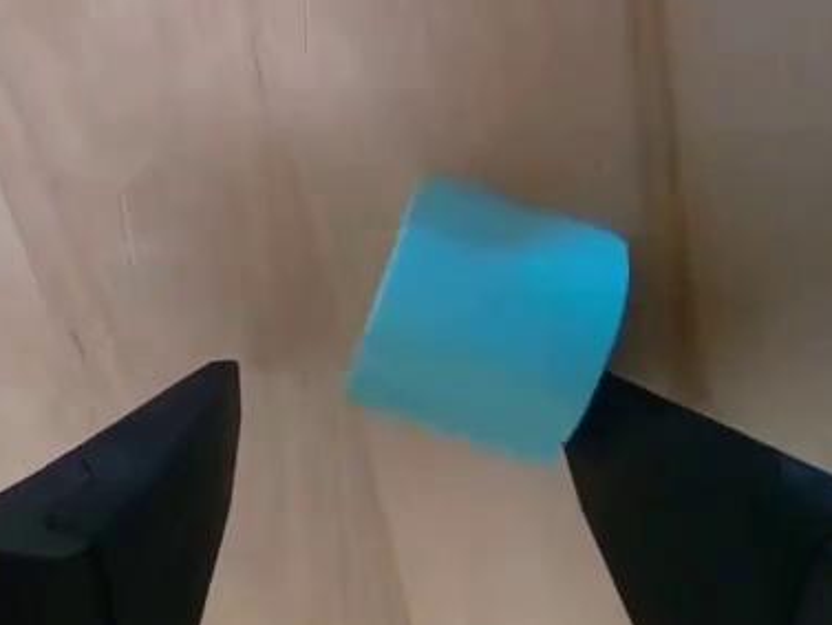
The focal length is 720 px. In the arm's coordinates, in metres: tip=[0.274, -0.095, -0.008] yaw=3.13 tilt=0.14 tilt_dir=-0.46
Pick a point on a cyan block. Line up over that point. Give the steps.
Cyan block: pixel (488, 321)
Where the gripper would land: (401, 398)
Offset right in the image: about 0.011 m
Offset up in the image: about 0.020 m
Image right, in the arm's axes = (cos(yaw), sin(yaw)) = (cos(3.13), sin(3.13)) = (-1.000, 0.012)
Image up, in the arm's axes = (-sin(yaw), cos(yaw)) = (-0.012, -1.000)
Move = offset right * image right + offset up * image up = 0.011 * (-1.000, 0.012) + 0.020 * (-0.012, -1.000) = (-0.011, -0.020) m
Target = tip + move = (0.274, -0.095) + (-0.011, -0.020) = (0.263, -0.115) m
Length of the move = sqrt((-0.011)^2 + (-0.020)^2) = 0.023 m
Already lined up (within 0.02 m)? 0.023 >= 0.02, so no
